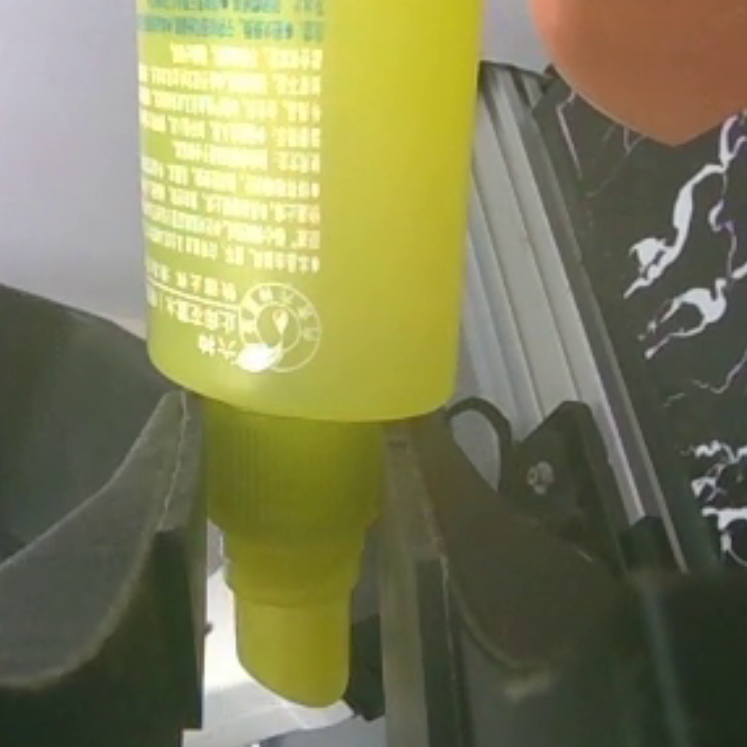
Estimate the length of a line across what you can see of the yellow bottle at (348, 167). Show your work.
Physical span: about 3.6 cm
Opposite edges: (142, 167), (467, 167)
Span in pixels = 467 - 142 = 325 px
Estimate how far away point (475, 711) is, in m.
0.07
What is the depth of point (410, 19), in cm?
11.5
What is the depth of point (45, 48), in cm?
61.5
